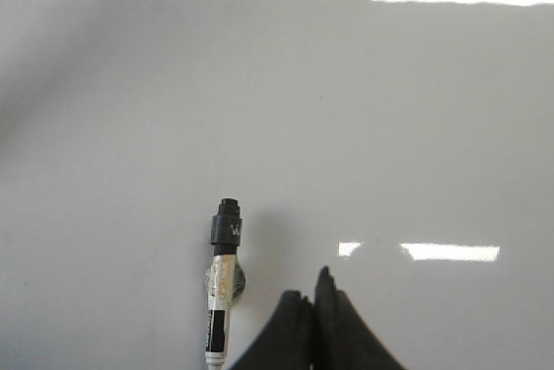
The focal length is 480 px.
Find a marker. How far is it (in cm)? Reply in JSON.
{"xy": [224, 275], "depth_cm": 34.7}
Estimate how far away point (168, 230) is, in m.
0.37
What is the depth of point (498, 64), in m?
0.40
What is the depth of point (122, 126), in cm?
38.4
